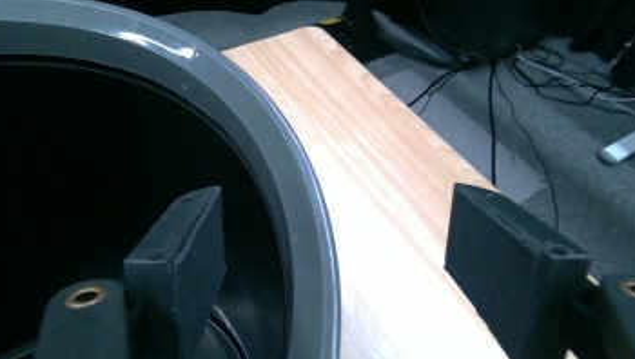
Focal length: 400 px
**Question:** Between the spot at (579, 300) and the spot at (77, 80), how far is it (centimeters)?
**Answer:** About 20cm.

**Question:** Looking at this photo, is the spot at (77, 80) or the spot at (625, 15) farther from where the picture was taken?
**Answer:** The spot at (625, 15).

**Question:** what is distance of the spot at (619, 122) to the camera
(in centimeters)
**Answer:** About 167cm.

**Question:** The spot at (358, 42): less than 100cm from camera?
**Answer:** No.

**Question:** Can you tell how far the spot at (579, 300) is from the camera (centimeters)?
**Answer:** About 7cm.

